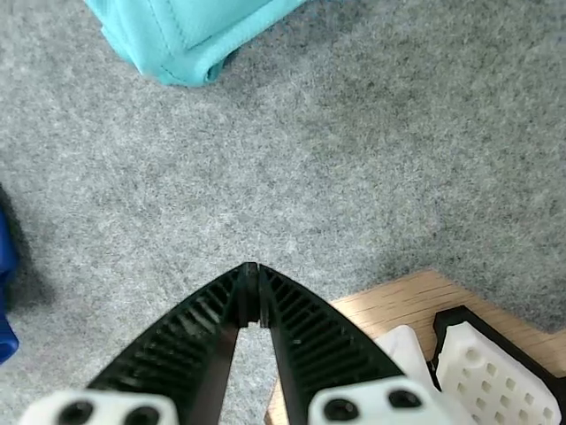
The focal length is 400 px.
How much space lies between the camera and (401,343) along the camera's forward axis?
160mm

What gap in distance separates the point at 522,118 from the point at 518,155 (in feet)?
0.048

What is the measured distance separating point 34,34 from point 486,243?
0.222m

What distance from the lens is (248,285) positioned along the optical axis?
122mm

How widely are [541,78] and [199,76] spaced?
13.1 centimetres

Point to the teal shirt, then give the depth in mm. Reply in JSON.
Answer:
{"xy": [186, 35], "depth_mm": 139}

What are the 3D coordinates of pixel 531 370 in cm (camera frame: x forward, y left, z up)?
(17.7, -11.4, -7.1)

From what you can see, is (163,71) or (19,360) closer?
(163,71)

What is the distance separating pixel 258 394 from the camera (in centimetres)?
21.0

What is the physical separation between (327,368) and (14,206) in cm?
19.3

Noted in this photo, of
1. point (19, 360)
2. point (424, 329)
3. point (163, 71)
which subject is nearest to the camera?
point (163, 71)

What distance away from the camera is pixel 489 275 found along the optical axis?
6.97 inches

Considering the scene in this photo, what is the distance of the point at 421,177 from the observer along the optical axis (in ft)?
0.561

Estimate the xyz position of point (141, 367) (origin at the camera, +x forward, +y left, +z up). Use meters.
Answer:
(0.087, 0.028, -0.034)

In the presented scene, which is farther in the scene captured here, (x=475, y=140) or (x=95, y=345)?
(x=95, y=345)

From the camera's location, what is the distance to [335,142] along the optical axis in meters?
0.173

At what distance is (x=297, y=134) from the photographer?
0.175m

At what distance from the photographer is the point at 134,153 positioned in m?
0.190
